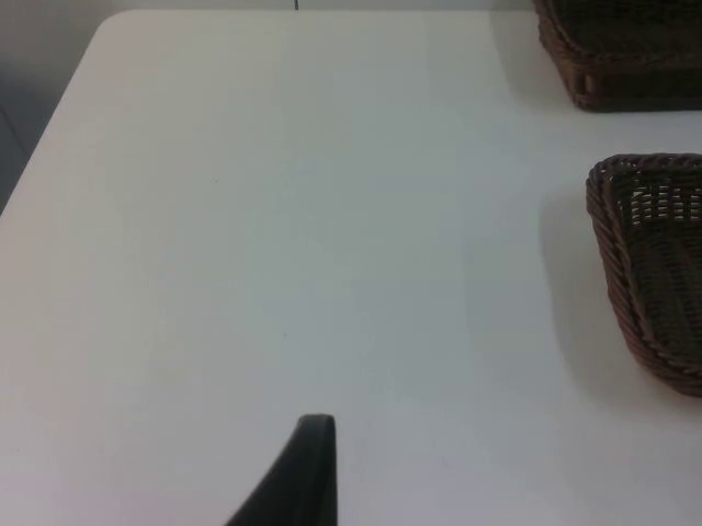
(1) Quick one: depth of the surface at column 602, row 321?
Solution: 0.477 m
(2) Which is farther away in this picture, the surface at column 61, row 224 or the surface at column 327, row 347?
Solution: The surface at column 61, row 224
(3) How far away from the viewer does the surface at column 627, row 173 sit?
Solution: 0.489 m
